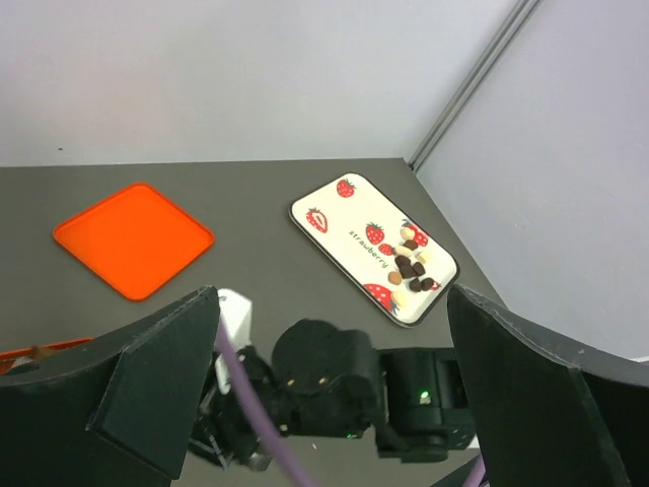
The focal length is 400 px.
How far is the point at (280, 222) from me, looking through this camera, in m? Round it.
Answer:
~0.80 m
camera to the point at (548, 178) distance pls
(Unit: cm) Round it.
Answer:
~84 cm
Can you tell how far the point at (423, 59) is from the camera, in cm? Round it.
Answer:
~85 cm
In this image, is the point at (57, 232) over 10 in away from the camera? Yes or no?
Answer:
Yes
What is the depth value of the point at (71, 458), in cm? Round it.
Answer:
~7 cm
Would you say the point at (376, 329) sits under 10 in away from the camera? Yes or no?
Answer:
No
